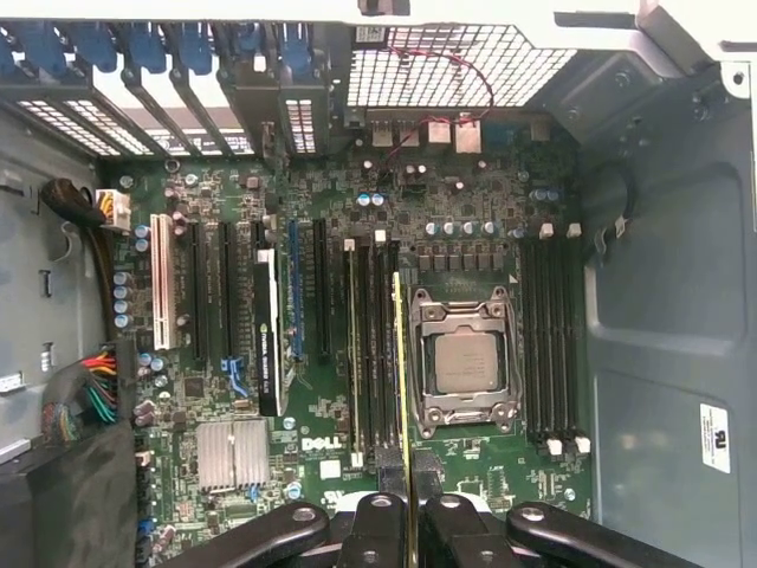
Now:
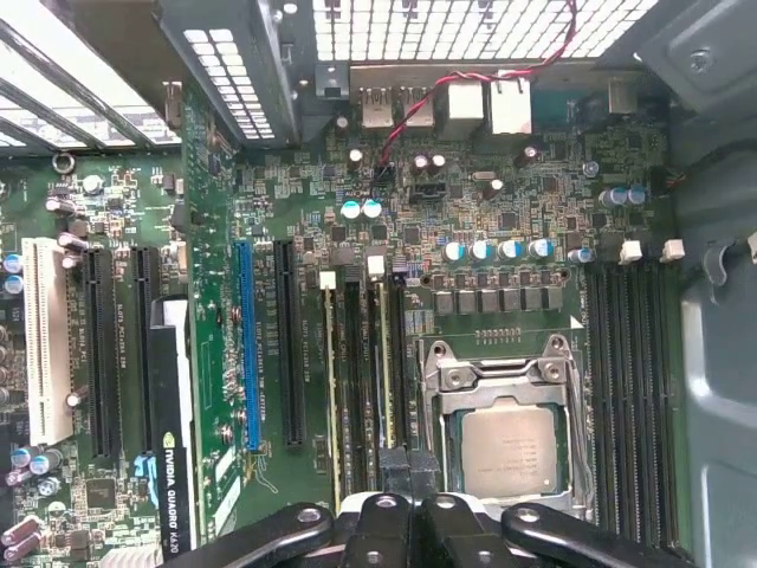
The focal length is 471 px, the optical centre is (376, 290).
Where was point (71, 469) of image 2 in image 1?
[174, 370]
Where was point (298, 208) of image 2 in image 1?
[328, 199]
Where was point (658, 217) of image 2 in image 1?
[569, 209]
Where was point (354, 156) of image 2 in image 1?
[366, 165]
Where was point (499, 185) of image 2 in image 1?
[461, 185]
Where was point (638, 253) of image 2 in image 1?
[550, 231]
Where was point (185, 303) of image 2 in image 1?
[272, 251]
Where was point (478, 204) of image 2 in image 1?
[448, 198]
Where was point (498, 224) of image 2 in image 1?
[461, 211]
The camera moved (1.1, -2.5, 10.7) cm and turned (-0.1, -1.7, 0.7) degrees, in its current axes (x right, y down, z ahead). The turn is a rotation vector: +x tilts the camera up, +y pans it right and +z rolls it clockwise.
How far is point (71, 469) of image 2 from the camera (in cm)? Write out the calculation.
Match in image 1: (174, 370)
Lens distortion: small
With the camera's turn undone = (174, 370) rotated by (0.1, 1.7, -0.7) degrees = (191, 371)
Parallax in x = 191 - 71 = 120 px
Pixels from centre = 191 - 376 = -185 px
Depth = (focal length * move right - pixels from centre * move ahead) / parallax = (471 * 1.1 - (-185) * 10.7) / 120 = (518.1 - (-1979.5)) / 120 = 2497.6 / 120 = 20.8 cm
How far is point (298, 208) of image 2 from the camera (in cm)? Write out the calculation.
Match in image 1: (328, 199)
Lens distortion: small
With the camera's turn undone = (328, 199) rotated by (0.1, 1.7, -0.7) degrees = (341, 199)
Parallax in x = 341 - 298 = 43 px
Pixels from centre = 341 - 376 = -35 px
Depth = (focal length * move right - pixels from centre * move ahead) / parallax = (471 * 1.1 - (-35) * 10.7) / 43 = (518.1 - (-374.5)) / 43 = 892.6 / 43 = 20.8 cm
